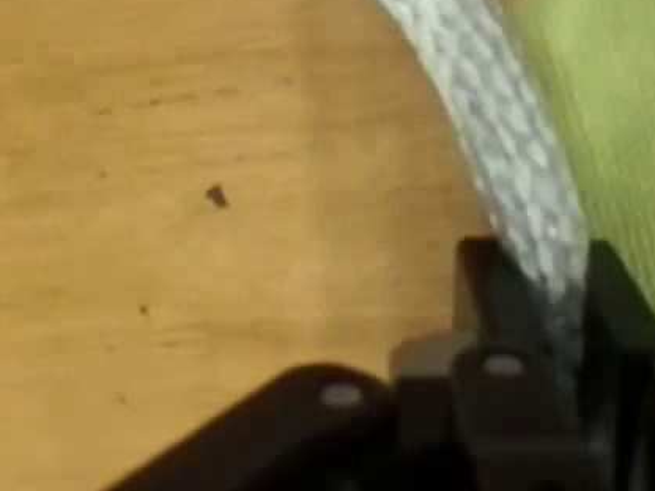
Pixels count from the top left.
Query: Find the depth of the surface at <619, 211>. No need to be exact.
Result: 19 centimeters
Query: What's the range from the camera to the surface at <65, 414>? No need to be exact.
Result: 23 centimeters
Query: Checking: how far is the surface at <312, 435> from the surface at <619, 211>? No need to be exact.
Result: 9 centimeters
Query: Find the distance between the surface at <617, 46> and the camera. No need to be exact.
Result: 18 centimeters
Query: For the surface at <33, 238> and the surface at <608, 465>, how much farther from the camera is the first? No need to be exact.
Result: 7 centimeters
